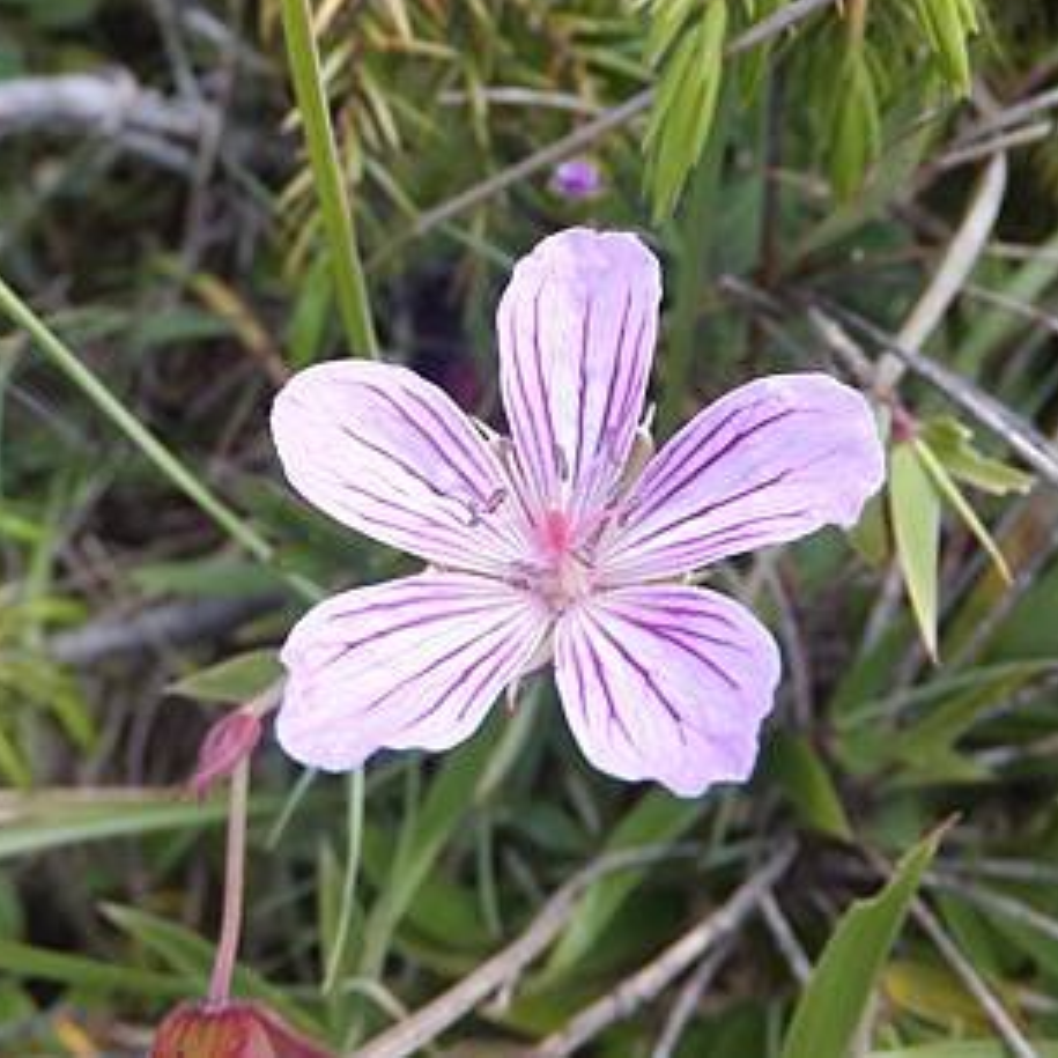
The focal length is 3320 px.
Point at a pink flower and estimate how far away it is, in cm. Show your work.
Location: (556, 535)
Opposite edges: (286, 646), (868, 424)
Apparent size = √((868 - 286)² + (646 - 424)²) = 623 px
Actual size ≈ 3.5 cm
Distance = focal length · actual size / apparent size = 3320 · 3.5 / 623 = 18.7 cm
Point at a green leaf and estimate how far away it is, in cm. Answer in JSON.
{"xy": [1, 844], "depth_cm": 21.7}
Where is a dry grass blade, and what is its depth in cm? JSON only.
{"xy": [1038, 452], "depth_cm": 19.8}
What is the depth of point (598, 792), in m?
0.236
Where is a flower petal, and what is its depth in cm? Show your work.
Location: (577, 362)
Opposite edges: (563, 511), (587, 230)
Apparent size = √((587 - 563)² + (511 - 230)²) = 282 px
Actual size ≈ 1.6 cm
Distance = focal length · actual size / apparent size = 3320 · 1.6 / 282 = 18.8 cm
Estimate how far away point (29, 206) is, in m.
0.255
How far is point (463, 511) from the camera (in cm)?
19.7
